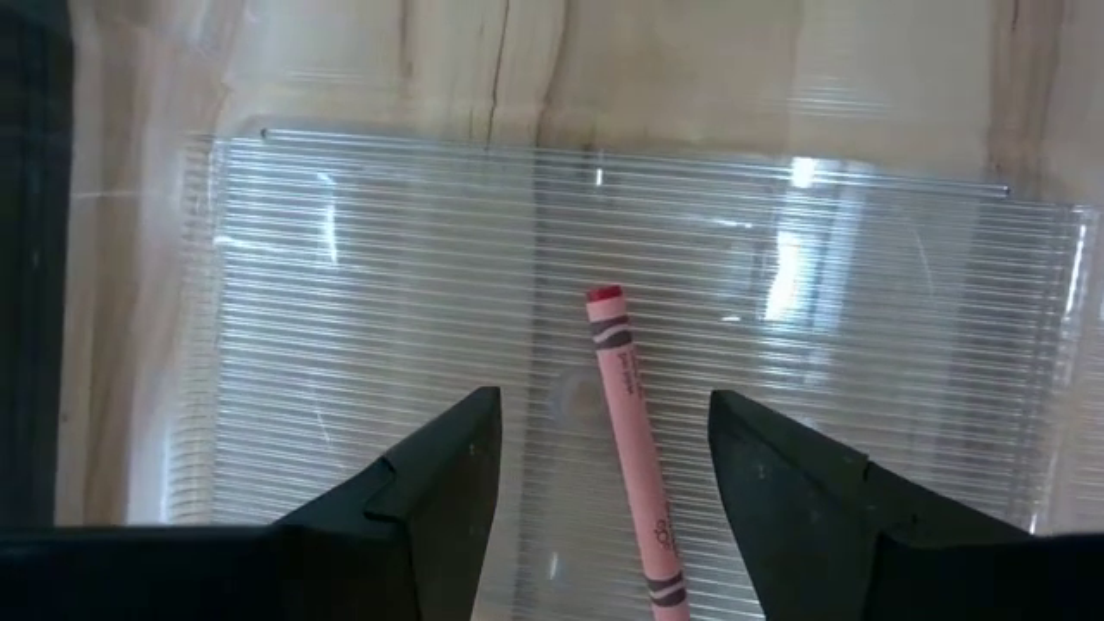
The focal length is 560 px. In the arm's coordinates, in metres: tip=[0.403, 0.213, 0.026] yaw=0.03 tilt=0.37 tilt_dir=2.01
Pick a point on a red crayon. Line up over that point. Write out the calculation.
Red crayon: pixel (608, 311)
Where the gripper would land: (613, 398)
Gap right in the image: about -0.001 m
Gap up in the image: about 0.020 m
Image right, in the arm's axes = (cos(yaw), sin(yaw)) = (cos(0.03), sin(0.03)) = (1.000, 0.030)
Image up, in the arm's axes = (-sin(yaw), cos(yaw)) = (-0.030, 1.000)
Move = gap right * image right + gap up * image up = -0.001 * (1.000, 0.030) + 0.020 * (-0.030, 1.000) = (-0.002, 0.020) m
Target = tip + move = (0.403, 0.213) + (-0.002, 0.020) = (0.401, 0.233) m
Distance to move = sqrt((-0.002)^2 + 0.020^2) = 0.02010 m
Already lined up (within 0.02 m)? 0.02010 >= 0.02, so no
